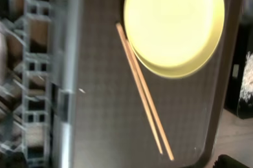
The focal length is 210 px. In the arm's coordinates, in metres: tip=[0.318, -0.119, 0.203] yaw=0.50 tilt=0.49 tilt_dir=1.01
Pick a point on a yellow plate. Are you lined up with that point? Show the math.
Yellow plate: at (175, 21)
Spot straight below the gripper: (67, 99)
Offset right in the picture ≈ 0.190 m
Offset up in the picture ≈ 0.088 m
Picture right, in the arm's axes = (cos(yaw), sin(yaw)) = (cos(0.50), sin(0.50)) = (0.878, 0.479)
Picture up, in the arm's axes = (-sin(yaw), cos(yaw)) = (-0.479, 0.878)
Move = offset right × picture right + offset up × picture up = 0.190 × (0.878, 0.479) + 0.088 × (-0.479, 0.878) = (0.125, 0.168) m
Target = tip + move = (0.318, -0.119) + (0.125, 0.168) = (0.443, 0.049) m
Distance to move = √(0.125² + 0.168²) = 0.209 m
Lined up (within 0.02 m)? 0.209 ≥ 0.02, so no
